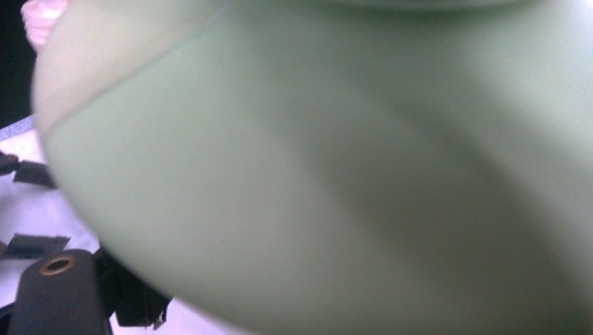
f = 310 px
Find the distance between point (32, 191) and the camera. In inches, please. 12.6 inches, roughly.
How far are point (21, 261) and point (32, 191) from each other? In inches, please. About 3.4 inches apart.
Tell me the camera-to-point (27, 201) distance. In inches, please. 12.3 inches from the camera.
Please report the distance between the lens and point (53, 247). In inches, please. About 10.5 inches.
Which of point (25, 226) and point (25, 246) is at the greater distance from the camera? My answer is point (25, 226).
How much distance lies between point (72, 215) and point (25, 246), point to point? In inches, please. My estimate is 2.3 inches.
